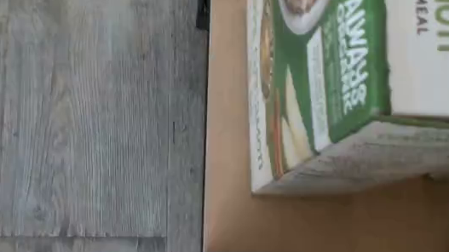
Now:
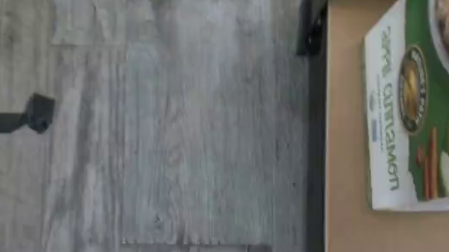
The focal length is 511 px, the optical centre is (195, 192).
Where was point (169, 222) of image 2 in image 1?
[51, 212]
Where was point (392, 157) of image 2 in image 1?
[258, 132]
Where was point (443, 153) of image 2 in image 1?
[282, 118]
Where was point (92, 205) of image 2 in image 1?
out of view
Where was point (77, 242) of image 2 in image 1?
out of view
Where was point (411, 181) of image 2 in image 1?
[268, 157]
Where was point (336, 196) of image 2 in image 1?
[215, 179]
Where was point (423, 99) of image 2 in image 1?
[272, 58]
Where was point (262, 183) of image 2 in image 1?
[157, 169]
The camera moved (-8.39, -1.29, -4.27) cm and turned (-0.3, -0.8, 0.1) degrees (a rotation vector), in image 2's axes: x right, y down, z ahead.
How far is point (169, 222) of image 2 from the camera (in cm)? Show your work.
Same point in image 1: (51, 212)
Lens distortion: small
With the camera's turn undone = (51, 212) rotated by (0.3, 0.8, -0.1) degrees = (59, 209)
Shift in x = 59 − 169 = -110 px
Pixels from centre = 59 − 195 = -136 px
Depth = (focal length × move right − pixels from centre × move ahead) / shift = (511 × (-8.39) − (-136) × (-4.27)) / (-110) = (-4287.29 − 580.72) / (-110) = -4868.01 / (-110) = 44.3 cm
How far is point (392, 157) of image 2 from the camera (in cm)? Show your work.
Same point in image 1: (258, 132)
Lens distortion: small
With the camera's turn undone = (258, 132) rotated by (0.3, 0.8, -0.1) degrees = (265, 129)
Shift in x = 265 − 392 = -127 px
Pixels from centre = 265 − 195 = 70 px
Depth = (focal length × move right − pixels from centre × move ahead) / shift = (511 × (-8.39) − 70 × (-4.27)) / (-127) = (-4287.29 − (-298.9)) / (-127) = -3988.39 / (-127) = 31.4 cm
